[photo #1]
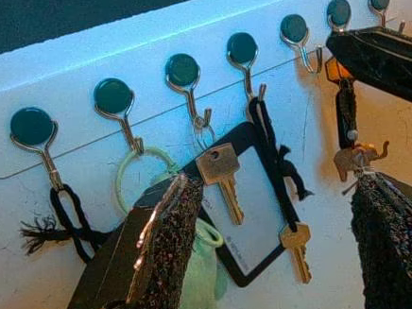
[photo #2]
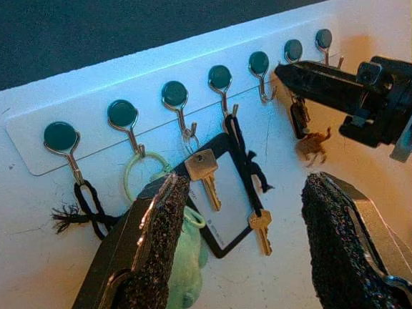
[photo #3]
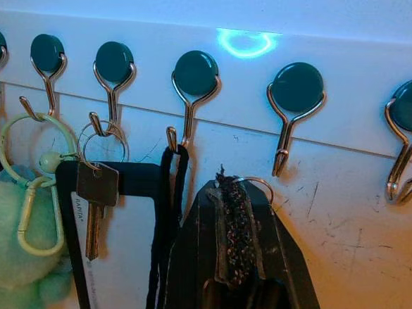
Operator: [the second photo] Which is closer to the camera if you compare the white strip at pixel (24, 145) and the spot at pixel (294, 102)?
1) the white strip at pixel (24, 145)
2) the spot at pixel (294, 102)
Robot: 1
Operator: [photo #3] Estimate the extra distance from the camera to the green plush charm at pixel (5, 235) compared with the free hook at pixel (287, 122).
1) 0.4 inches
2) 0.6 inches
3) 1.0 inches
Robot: 3
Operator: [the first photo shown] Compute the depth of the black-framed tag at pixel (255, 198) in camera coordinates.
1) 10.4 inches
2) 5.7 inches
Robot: 1
